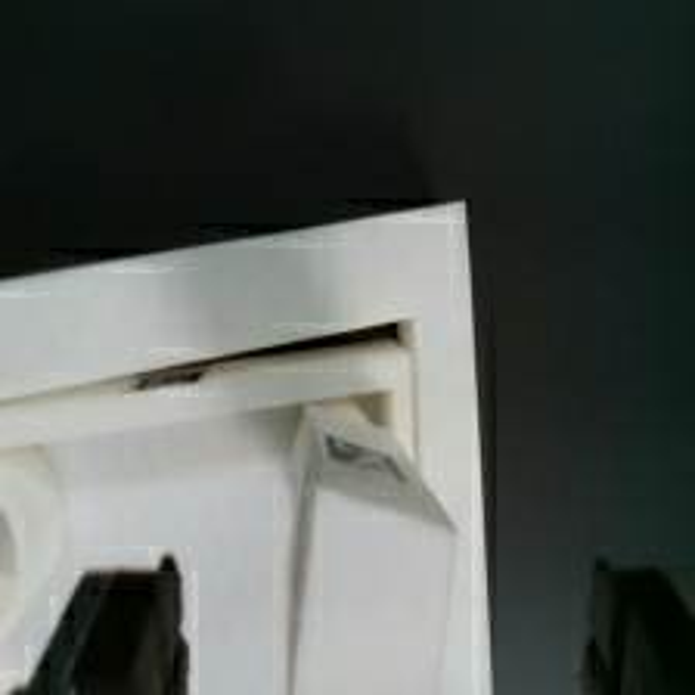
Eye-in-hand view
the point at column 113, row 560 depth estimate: 0.176 m
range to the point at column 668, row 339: 0.200 m
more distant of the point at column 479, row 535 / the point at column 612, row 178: the point at column 612, row 178
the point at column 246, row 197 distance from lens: 0.177 m
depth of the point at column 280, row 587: 0.182 m
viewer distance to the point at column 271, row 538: 0.181 m
